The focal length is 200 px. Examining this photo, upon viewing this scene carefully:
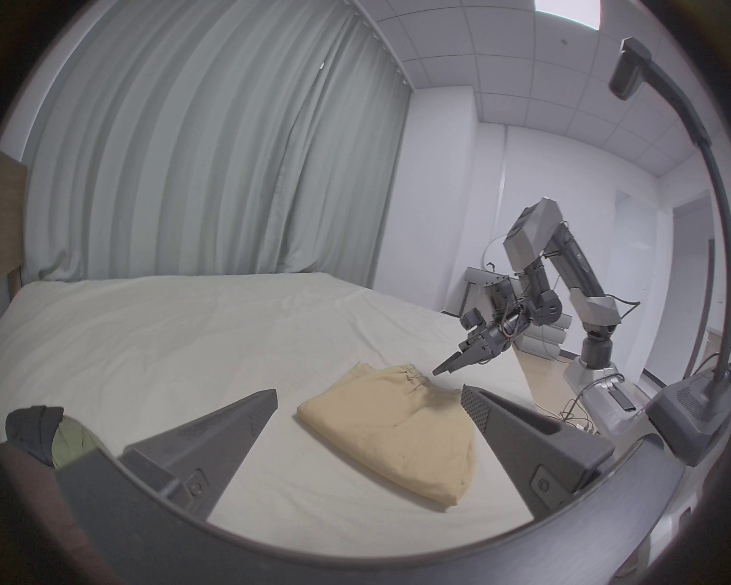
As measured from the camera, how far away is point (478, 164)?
219.5cm

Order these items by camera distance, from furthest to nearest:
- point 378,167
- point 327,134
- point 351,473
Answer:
point 378,167 > point 327,134 > point 351,473

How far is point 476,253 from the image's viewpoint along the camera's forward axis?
2382 mm

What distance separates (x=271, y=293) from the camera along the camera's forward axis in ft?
2.763

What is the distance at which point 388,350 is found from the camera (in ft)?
1.796

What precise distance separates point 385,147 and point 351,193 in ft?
2.486

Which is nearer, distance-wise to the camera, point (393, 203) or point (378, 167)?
point (378, 167)

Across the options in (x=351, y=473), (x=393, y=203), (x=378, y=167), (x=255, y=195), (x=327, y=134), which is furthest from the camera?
(x=393, y=203)

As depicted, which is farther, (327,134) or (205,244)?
(327,134)

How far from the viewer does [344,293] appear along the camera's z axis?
1128 millimetres

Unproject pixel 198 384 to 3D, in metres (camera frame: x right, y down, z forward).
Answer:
(-0.288, 0.158, 0.258)

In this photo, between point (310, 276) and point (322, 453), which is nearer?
point (322, 453)

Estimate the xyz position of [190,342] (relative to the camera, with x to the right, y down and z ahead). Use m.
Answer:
(-0.397, 0.113, 0.351)

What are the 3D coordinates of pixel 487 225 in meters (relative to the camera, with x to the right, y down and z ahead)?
(1.620, -0.890, 2.283)

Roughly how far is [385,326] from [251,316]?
46.5 cm

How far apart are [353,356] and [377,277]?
1859mm

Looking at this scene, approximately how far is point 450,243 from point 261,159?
1875 mm

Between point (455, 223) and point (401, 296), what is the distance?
99.9 centimetres

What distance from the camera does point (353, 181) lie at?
1591mm

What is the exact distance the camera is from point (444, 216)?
1.948 metres

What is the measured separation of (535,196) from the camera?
1954mm

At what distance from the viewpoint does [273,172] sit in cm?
104.7

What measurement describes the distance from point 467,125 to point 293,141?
6.510 ft
